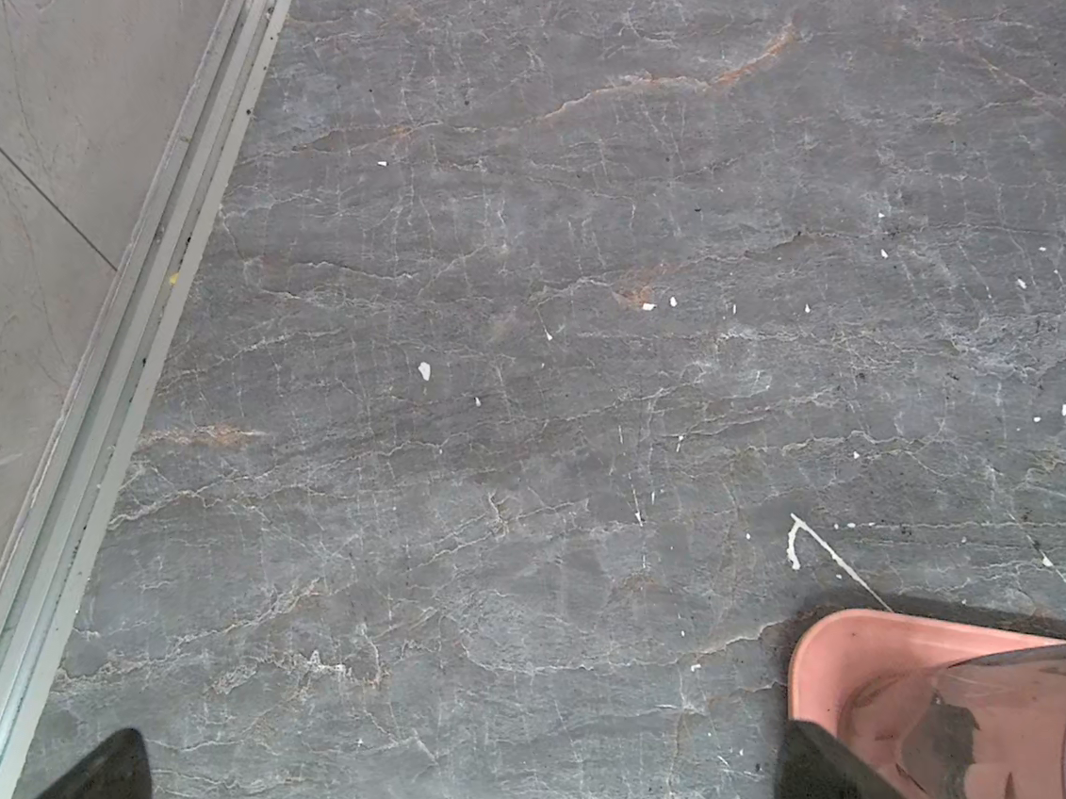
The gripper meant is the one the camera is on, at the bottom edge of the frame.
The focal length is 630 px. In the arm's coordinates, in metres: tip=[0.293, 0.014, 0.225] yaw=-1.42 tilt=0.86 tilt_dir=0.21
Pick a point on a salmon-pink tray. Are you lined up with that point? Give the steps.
Salmon-pink tray: at (834, 655)
Spot straight below the gripper: (488, 720)
Error right in the image ≈ 0.158 m
Error up in the image ≈ 0.024 m
Image right, in the arm's axes = (cos(yaw), sin(yaw)) = (cos(-1.42), sin(-1.42)) = (0.150, -0.989)
Image up, in the arm's axes = (-sin(yaw), cos(yaw)) = (0.989, 0.150)
Move = error right · image right + error up · image up = 0.158 · (0.150, -0.989) + 0.024 · (0.989, 0.150) = (0.047, -0.153) m
New position = tip + move = (0.293, 0.014) + (0.047, -0.153) = (0.340, -0.139) m
Distance to move = √(0.047² + (-0.153)²) = 0.160 m
Lined up (within 0.02 m)? 0.160 ≥ 0.02, so no
